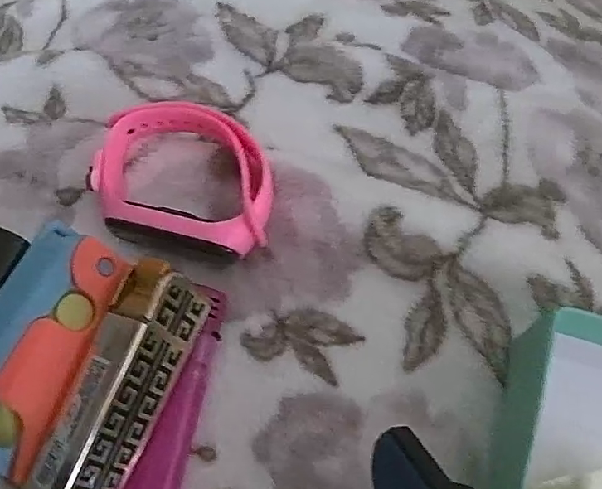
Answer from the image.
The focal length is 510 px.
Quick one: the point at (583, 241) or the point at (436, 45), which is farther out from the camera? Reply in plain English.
My answer is the point at (436, 45).
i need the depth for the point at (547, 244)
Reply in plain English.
Maybe 18.1 centimeters.
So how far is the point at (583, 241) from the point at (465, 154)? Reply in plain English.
It comes to 6.0 centimeters.
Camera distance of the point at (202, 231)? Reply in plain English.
About 15.1 centimeters from the camera.
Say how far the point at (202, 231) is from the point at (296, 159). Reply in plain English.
That's roughly 4.5 centimeters.
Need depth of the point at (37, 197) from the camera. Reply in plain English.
Its depth is about 17.1 centimeters.
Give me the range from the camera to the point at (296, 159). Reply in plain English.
Roughly 17.6 centimeters.
